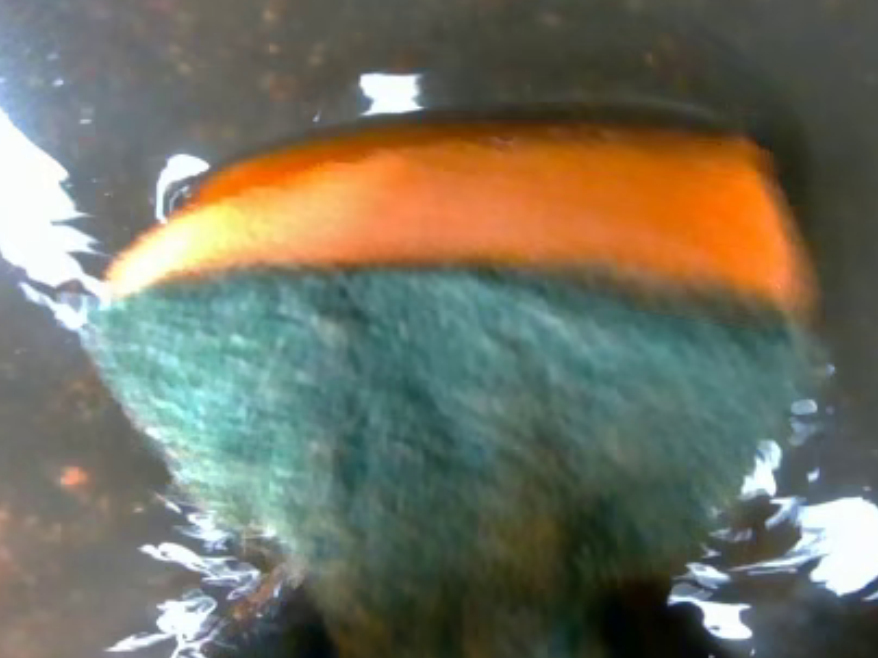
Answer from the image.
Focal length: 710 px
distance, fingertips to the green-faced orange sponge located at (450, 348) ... 4.0 centimetres
